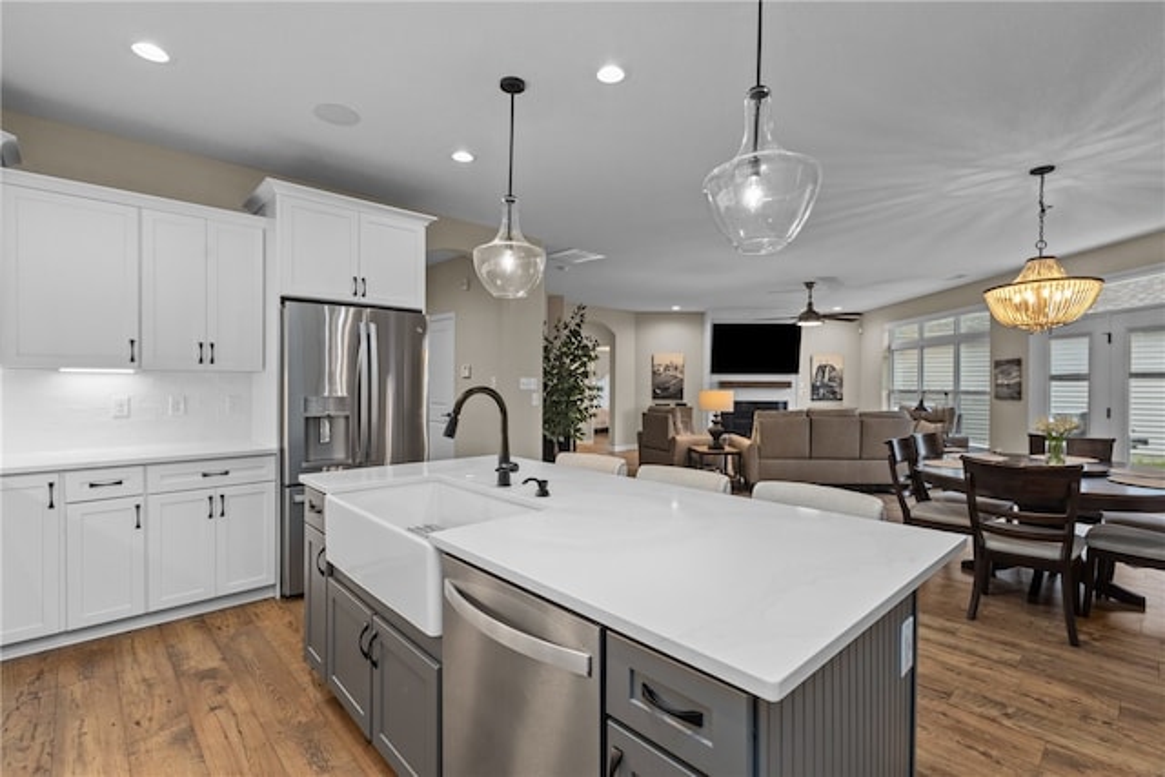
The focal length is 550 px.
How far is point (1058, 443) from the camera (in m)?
3.408
